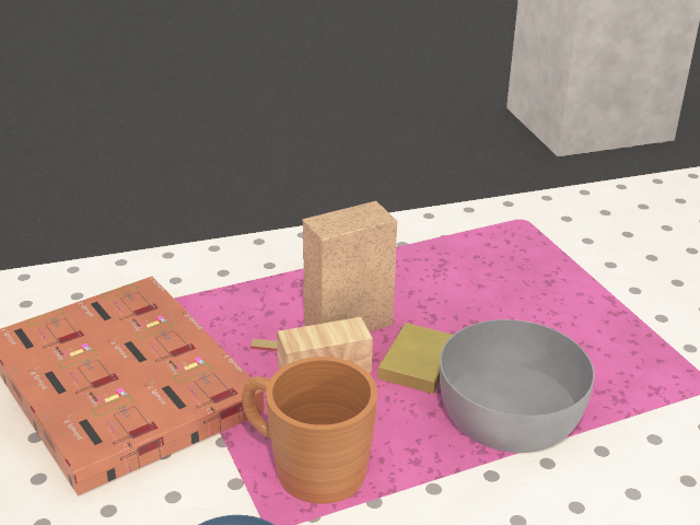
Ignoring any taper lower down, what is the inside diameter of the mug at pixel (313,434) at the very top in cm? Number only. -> 7.3
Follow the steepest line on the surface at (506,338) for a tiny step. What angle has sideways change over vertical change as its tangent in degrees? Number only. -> 7
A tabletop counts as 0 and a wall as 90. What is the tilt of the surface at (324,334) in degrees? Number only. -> 0
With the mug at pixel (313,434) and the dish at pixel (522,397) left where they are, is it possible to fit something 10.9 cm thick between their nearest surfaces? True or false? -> False.
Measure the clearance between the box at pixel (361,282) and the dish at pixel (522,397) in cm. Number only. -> 8.7
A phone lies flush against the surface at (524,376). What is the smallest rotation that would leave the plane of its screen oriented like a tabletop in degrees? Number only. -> 0
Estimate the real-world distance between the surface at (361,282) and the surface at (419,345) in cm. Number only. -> 7.6
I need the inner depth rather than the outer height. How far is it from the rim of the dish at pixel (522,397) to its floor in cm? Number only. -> 4.3
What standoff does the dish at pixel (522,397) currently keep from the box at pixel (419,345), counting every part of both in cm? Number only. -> 0.7
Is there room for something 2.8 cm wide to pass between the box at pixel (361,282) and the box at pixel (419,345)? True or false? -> False.
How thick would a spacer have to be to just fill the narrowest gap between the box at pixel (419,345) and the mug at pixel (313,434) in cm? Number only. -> 8.4
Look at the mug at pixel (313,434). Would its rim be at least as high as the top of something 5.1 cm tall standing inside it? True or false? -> True.
